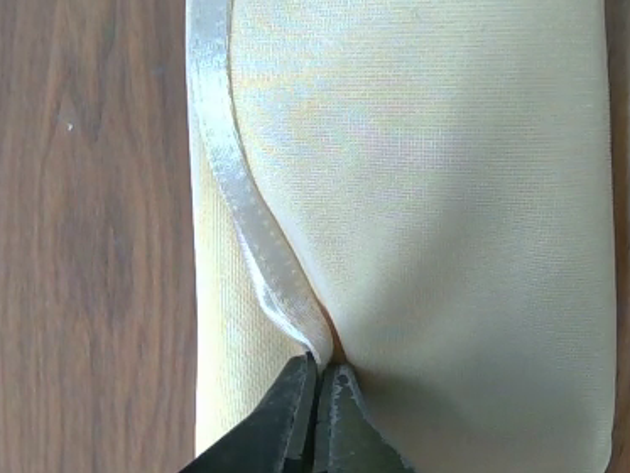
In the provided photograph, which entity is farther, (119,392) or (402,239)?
(119,392)

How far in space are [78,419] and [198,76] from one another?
0.392 feet

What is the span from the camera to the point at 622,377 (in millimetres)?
123

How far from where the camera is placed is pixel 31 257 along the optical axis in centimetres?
20.5

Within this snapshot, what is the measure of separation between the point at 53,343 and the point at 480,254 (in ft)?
0.464

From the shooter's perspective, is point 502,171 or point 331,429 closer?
point 331,429

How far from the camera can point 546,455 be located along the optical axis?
0.430 feet

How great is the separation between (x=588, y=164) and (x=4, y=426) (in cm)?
20.4

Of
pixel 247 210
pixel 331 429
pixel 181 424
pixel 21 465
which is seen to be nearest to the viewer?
pixel 331 429

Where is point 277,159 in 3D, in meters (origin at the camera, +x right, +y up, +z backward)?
(-0.008, 0.016, -0.140)

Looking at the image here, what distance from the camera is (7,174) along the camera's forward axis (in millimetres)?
205

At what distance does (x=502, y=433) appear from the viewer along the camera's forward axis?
13.4 cm

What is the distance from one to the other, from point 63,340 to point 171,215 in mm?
61

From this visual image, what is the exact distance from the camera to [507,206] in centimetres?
12.4

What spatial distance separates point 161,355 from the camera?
18.4cm

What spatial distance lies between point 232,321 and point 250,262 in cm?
1.6

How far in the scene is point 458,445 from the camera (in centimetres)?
13.9

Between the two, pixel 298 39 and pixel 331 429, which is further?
pixel 298 39

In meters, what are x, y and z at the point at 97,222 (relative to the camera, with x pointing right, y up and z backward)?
(-0.061, 0.004, -0.189)

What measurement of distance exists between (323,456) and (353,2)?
0.284 feet

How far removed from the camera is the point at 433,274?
13.1cm

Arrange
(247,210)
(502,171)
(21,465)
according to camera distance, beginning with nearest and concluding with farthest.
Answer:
1. (502,171)
2. (247,210)
3. (21,465)

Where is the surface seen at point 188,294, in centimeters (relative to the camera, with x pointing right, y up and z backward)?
(-3.3, -1.6, -17.6)
